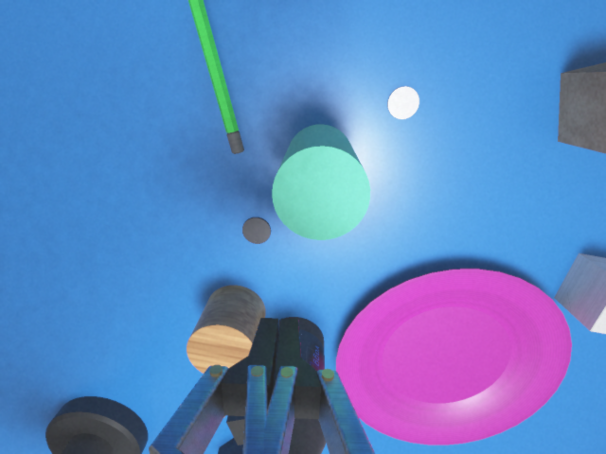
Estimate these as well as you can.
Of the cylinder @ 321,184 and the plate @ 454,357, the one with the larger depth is the plate.
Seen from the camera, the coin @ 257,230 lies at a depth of 25.2 cm.
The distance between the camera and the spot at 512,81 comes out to 20.9 cm.
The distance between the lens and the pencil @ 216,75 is 20.7 cm.
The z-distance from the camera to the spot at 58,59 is 21.4 cm.
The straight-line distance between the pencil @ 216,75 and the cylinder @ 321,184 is 10.7 cm.
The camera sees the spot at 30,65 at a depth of 21.6 cm.
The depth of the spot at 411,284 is 25.0 cm.
